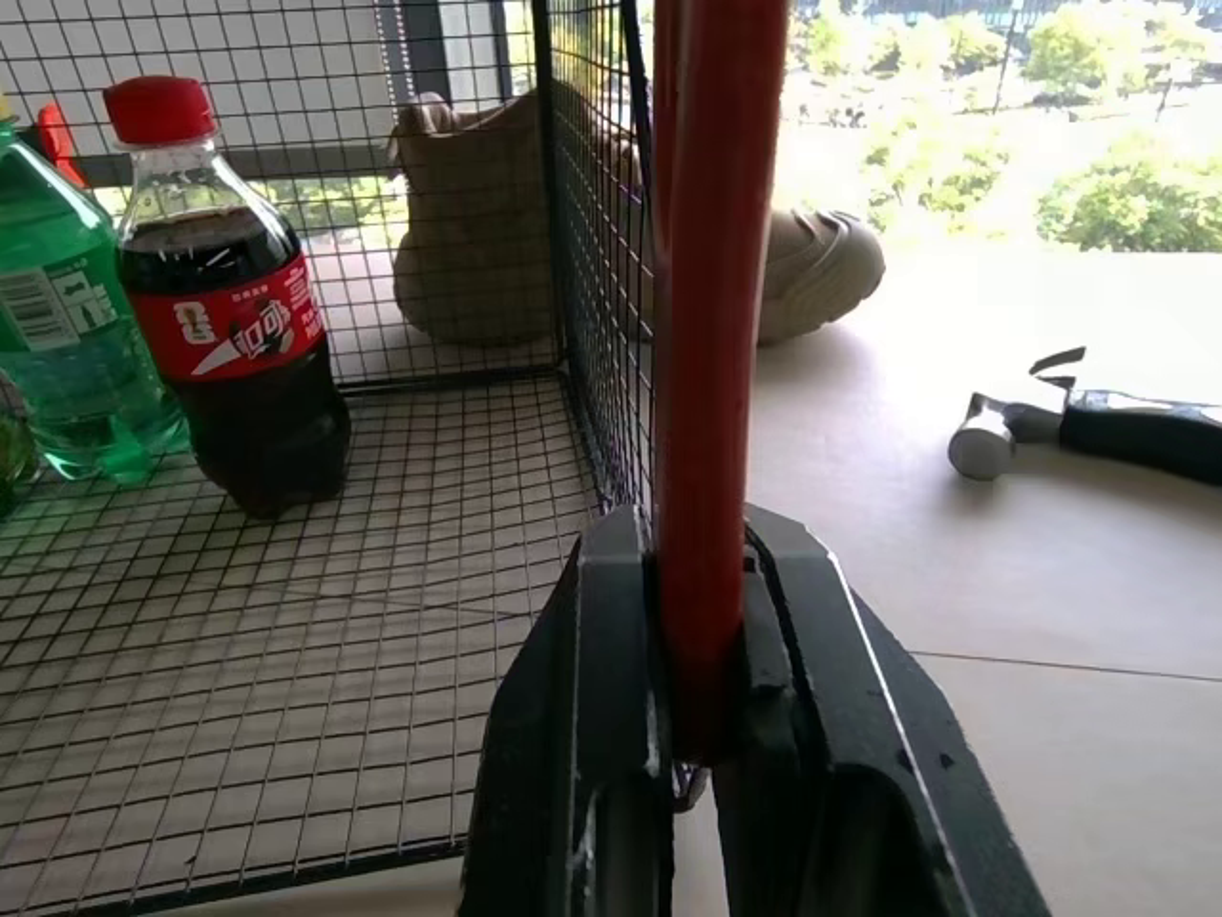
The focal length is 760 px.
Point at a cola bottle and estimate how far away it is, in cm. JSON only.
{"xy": [224, 306], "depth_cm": 25.2}
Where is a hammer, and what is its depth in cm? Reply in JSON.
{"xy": [1106, 430], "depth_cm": 32.1}
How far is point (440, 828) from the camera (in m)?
0.195
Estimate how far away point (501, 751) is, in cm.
6.0
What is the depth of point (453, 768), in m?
0.209
